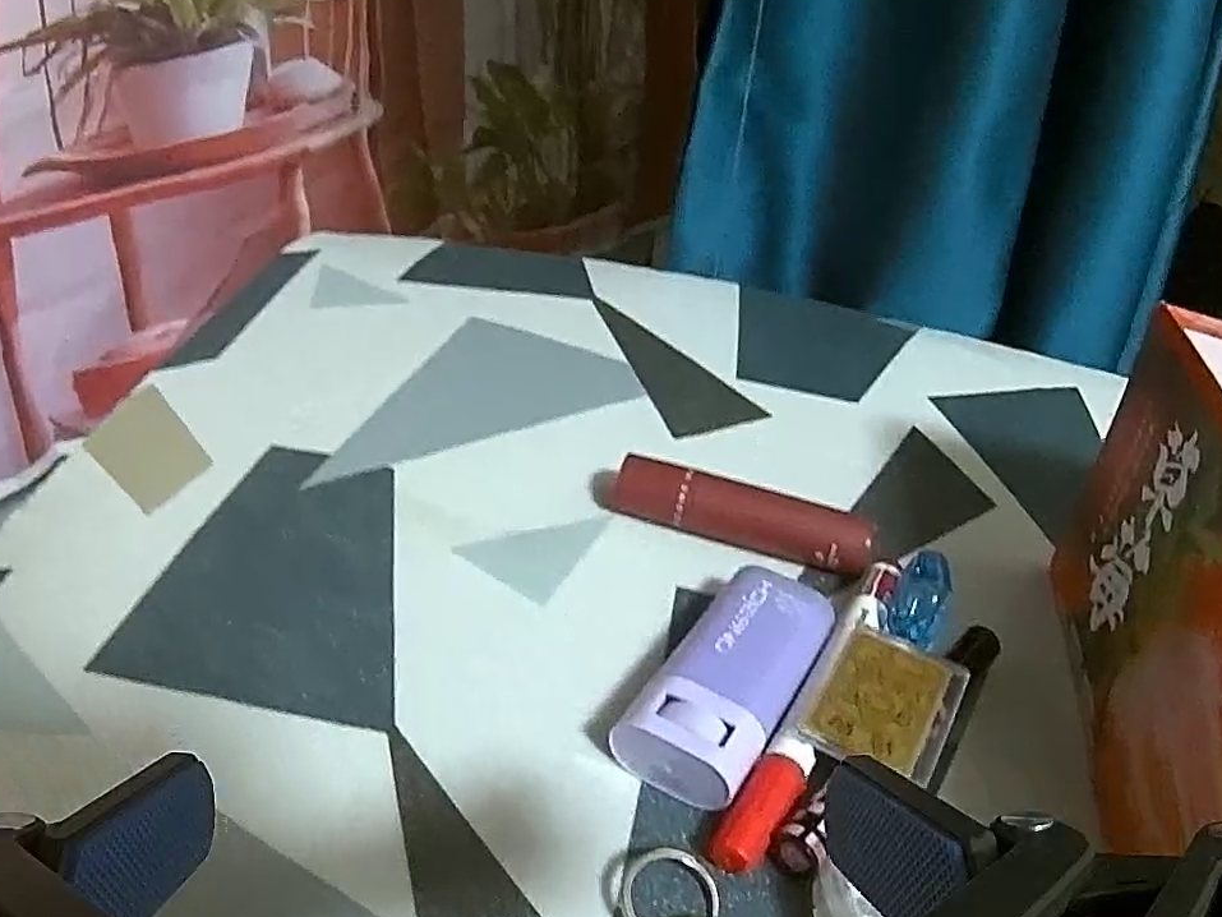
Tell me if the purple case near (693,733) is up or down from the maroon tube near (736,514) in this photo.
Down.

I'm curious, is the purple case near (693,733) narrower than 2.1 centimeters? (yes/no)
No.

